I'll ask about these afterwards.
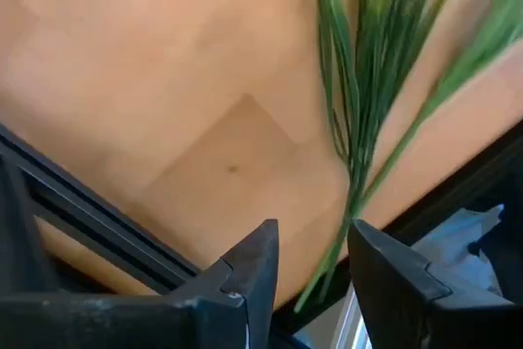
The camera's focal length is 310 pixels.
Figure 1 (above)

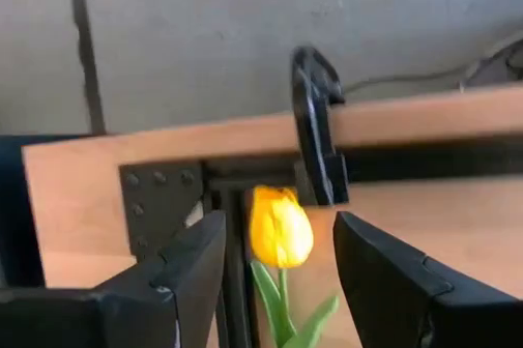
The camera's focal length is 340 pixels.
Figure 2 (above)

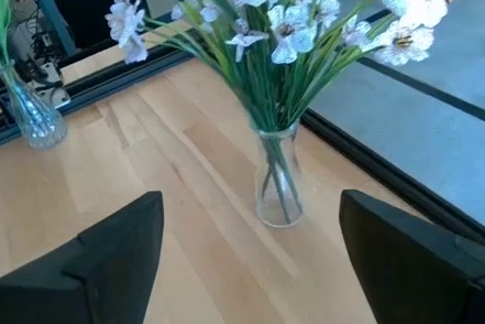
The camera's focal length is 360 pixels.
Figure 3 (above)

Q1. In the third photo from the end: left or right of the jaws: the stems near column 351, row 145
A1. right

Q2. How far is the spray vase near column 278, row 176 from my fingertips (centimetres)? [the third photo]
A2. 26.8

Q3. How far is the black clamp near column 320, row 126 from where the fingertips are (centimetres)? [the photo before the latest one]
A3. 7.2

